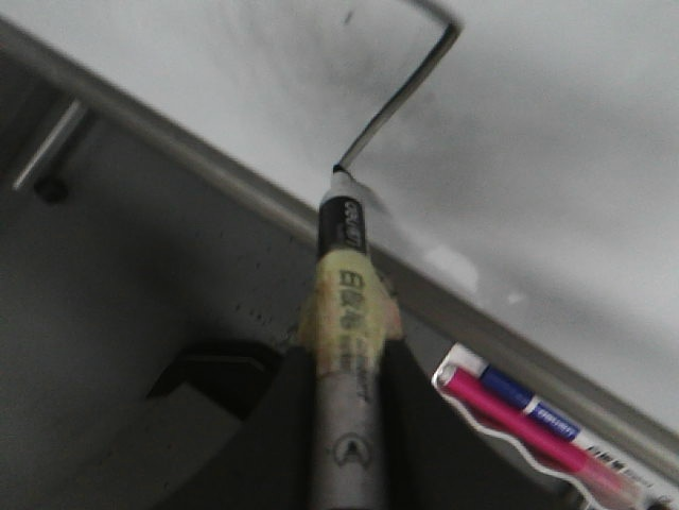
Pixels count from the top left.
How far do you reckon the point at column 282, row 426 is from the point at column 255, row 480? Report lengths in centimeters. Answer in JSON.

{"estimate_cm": 1.5}

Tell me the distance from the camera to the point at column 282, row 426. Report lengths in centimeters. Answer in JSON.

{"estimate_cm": 8.3}

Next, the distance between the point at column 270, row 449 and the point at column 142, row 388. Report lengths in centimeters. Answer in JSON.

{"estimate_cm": 116.3}

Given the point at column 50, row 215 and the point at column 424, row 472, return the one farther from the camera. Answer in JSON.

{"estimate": "point at column 50, row 215"}

